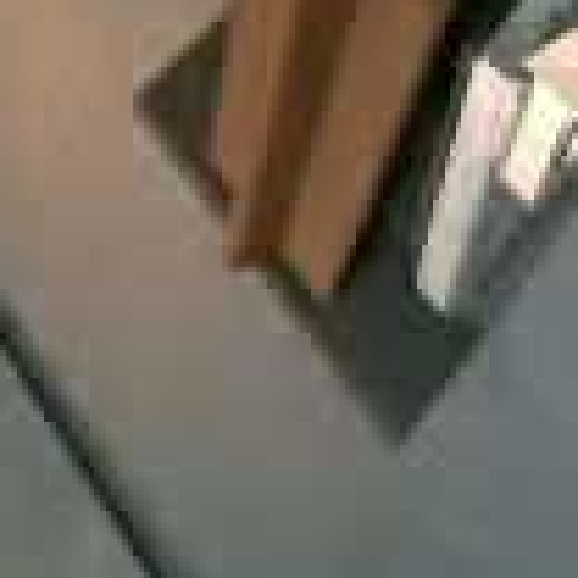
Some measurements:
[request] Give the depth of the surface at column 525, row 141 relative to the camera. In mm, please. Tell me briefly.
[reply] 101 mm from the camera.
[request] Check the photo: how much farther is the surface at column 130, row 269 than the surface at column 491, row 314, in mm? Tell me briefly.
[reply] 67 mm farther.
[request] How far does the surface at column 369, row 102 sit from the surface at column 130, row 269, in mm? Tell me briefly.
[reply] Best guess: 158 mm.
